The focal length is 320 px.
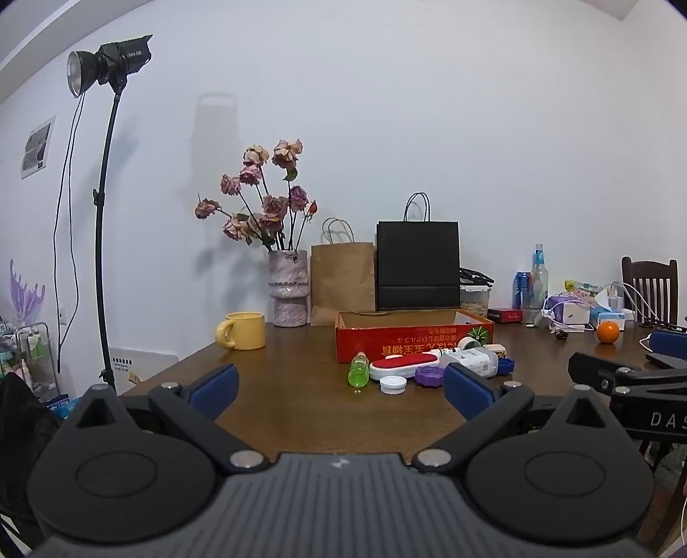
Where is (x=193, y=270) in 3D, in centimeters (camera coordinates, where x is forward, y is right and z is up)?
(113.0, -56.8, 6.0)

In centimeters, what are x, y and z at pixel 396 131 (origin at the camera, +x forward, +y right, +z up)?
(104.1, 19.3, 55.5)

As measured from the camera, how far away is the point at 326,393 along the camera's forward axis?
0.474 metres

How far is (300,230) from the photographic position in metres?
1.082

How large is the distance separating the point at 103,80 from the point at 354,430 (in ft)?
4.248

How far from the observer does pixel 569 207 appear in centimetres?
100.3

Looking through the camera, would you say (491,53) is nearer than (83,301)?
Yes

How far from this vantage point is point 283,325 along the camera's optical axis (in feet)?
3.282

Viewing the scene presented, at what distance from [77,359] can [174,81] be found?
144.6 cm

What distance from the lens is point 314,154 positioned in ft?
3.506

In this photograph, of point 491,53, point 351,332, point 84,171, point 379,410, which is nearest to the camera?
point 379,410

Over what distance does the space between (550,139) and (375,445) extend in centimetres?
129.7

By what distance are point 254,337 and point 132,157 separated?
1.081 metres

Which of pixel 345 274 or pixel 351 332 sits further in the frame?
pixel 345 274

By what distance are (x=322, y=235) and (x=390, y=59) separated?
30.20 inches

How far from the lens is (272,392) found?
478mm

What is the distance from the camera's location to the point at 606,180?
3.196 ft

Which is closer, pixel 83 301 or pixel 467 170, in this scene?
pixel 467 170

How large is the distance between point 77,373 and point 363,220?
5.295 feet

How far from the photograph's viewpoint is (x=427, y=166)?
1042 millimetres

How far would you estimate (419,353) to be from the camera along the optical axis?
563 mm

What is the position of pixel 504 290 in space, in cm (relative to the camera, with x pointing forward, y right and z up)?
(105.0, 58.3, -1.5)

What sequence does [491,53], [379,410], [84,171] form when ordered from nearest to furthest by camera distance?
[379,410] < [491,53] < [84,171]
